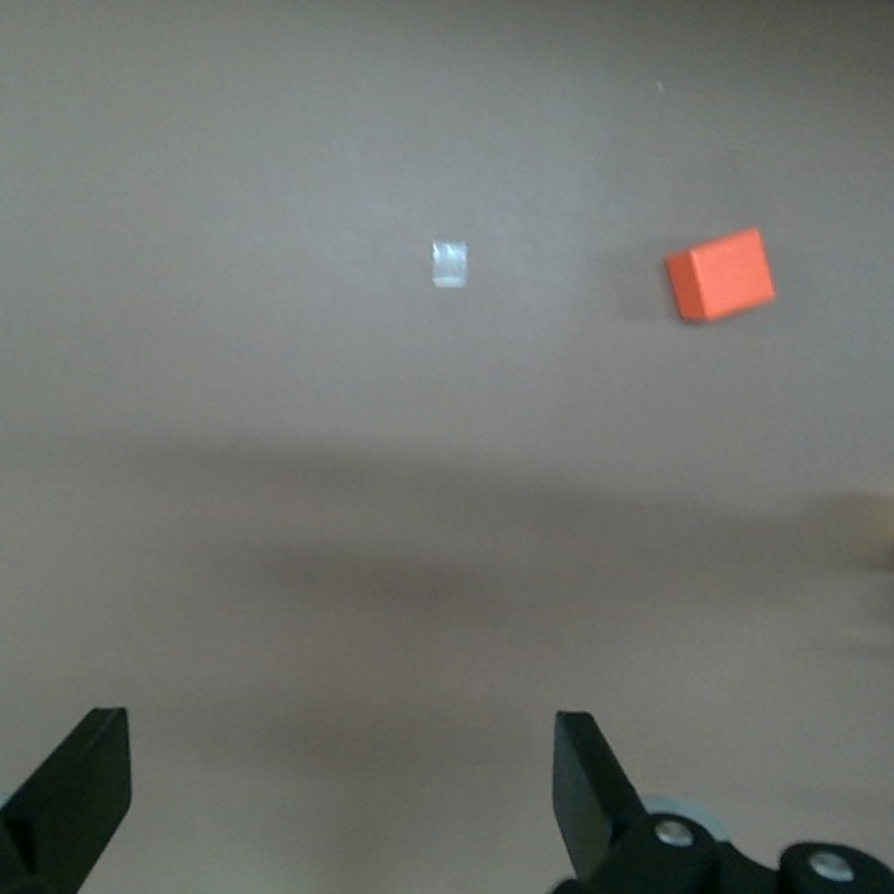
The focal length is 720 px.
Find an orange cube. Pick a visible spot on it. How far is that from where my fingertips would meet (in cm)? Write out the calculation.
Where the fingertips would meet: at (344, 727), depth ~ 16.4 cm
Orange cube: at (721, 278), depth ~ 49.4 cm
Ahead = object depth - fingertip depth = 49.4 - 16.4 = 33.0 cm
Right of the fingertips ~ 23.9 cm
Down from the fingertips ~ -18.4 cm
Straight-line distance = sqrt(ahead**2 + right**2 + down**2) = sqrt(33.0**2 + 23.9**2 + (-18.4)**2) = 44.7 cm
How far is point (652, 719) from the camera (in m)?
0.605
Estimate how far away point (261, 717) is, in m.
0.610
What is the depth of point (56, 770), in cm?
12.3
